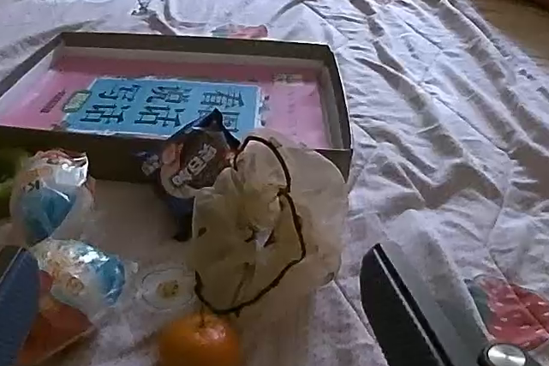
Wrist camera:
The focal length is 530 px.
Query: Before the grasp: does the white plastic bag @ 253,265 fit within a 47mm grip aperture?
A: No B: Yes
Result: A
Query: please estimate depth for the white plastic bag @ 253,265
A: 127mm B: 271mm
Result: B
